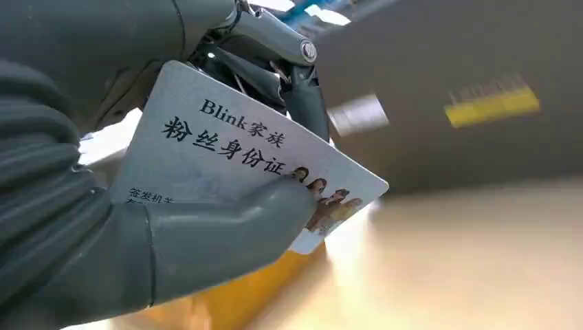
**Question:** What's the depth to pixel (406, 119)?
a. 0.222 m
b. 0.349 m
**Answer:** b.

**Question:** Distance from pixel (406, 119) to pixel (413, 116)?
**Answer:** 0.009 m

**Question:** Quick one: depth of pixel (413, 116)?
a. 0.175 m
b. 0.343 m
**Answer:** b.

